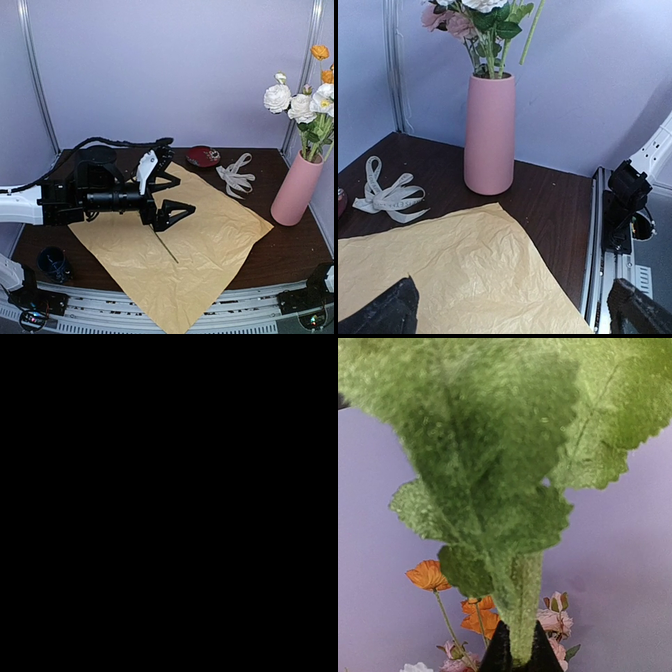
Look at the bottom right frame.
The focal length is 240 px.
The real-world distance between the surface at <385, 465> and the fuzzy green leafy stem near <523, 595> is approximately 59.7 cm.
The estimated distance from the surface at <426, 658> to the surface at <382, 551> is 37.3 cm.
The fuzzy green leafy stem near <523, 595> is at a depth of 6.4 cm.
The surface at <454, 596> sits 63.1 cm from the camera.
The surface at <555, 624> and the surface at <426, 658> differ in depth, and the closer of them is the surface at <555, 624>.
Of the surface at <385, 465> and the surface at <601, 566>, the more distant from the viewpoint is the surface at <385, 465>.
